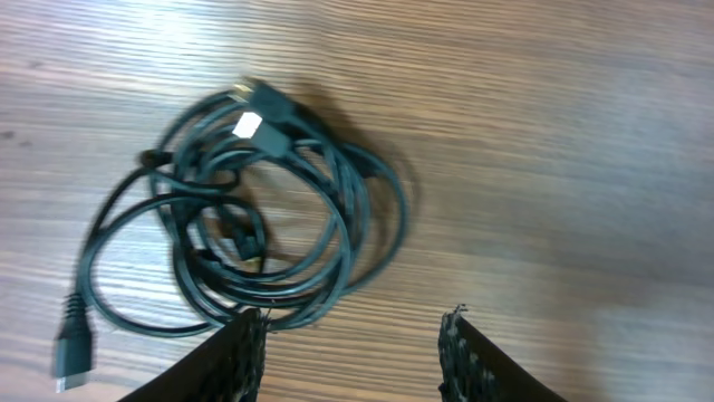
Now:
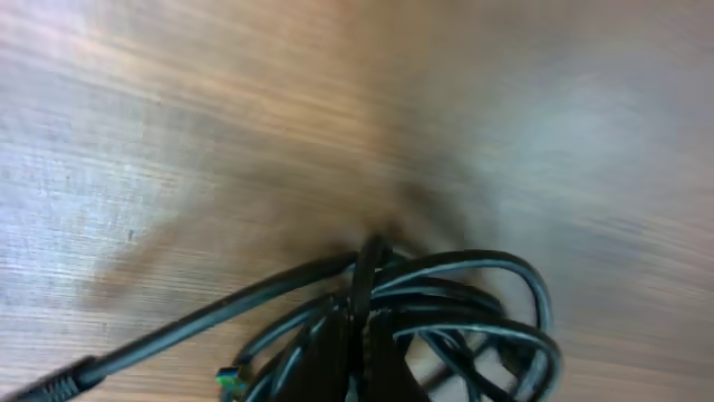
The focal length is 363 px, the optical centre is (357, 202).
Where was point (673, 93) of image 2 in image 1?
[406, 29]
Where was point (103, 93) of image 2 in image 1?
[99, 103]
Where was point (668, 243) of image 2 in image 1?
[486, 139]
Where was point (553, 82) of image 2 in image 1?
[317, 43]
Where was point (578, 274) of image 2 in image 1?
[418, 174]
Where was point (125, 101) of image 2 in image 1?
[108, 105]
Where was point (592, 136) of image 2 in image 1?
[364, 69]
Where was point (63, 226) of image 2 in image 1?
[96, 175]
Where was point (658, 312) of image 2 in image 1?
[524, 204]
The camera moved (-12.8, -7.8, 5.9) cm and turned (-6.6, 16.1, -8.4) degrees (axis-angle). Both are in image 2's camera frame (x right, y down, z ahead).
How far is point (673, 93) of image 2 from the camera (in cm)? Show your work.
Same point in image 1: (406, 29)
Lens distortion: small
With the camera's turn undone = (406, 29) rotated by (6.6, -16.1, 8.4) degrees = (333, -22)
Disparity in x = 333 − 673 = -340 px
Pixels from centre = 333 − 357 = -24 px
Depth = (focal length × move right − pixels from centre × move ahead) / disparity = (363 × (-12.8) − (-24) × 5.9) / (-340) = (-4646.4 − (-141.6)) / (-340) = -4504.8 / (-340) = 13.2 cm
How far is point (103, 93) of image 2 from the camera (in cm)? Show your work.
Same point in image 1: (99, 103)
Lens distortion: small
With the camera's turn undone = (99, 103) rotated by (6.6, -16.1, 8.4) degrees = (-92, -44)
Disparity in x = -92 − 103 = -195 px
Pixels from centre = -92 − 357 = -449 px
Depth = (focal length × move right − pixels from centre × move ahead) / disparity = (363 × (-12.8) − (-449) × 5.9) / (-195) = (-4646.4 − (-2649.1)) / (-195) = -1997.3 / (-195) = 10.2 cm
